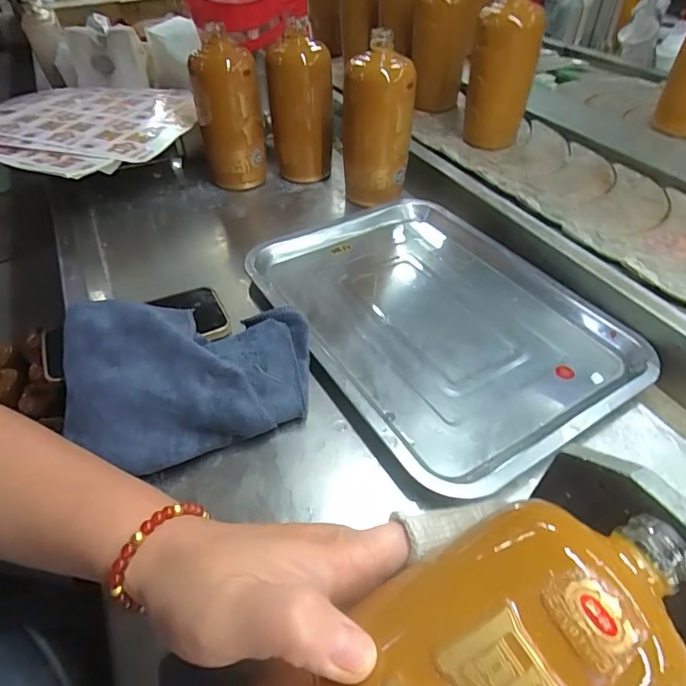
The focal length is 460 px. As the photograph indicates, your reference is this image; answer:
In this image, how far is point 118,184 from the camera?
679 millimetres

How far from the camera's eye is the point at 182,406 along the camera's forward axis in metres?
0.334

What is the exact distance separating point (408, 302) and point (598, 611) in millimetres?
376

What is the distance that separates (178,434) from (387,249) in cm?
32.4

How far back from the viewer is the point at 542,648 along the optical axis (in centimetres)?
13.6

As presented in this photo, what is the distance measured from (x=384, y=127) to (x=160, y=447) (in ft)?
1.479

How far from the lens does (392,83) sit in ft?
1.714

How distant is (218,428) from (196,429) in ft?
0.049

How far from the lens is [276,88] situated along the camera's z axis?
61.2cm

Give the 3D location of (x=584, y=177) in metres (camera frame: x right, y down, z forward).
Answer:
(0.317, -0.217, 0.604)

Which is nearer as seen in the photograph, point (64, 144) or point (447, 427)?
point (447, 427)

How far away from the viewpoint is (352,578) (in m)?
0.185

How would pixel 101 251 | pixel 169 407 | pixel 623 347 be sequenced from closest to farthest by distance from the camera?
pixel 169 407, pixel 623 347, pixel 101 251

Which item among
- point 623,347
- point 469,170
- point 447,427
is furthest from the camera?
point 469,170

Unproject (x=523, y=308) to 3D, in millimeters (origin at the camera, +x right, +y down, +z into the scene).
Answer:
(184, -35, 469)

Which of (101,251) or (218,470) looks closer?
(218,470)

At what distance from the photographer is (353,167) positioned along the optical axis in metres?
0.616

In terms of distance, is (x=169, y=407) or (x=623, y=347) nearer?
(x=169, y=407)

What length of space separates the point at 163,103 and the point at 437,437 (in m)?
0.639

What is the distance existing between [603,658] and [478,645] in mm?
34

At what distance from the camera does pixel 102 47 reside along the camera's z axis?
745mm

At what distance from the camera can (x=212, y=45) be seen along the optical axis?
0.546 meters

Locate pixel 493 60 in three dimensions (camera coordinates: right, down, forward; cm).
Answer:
(20.4, -38.3, 62.3)
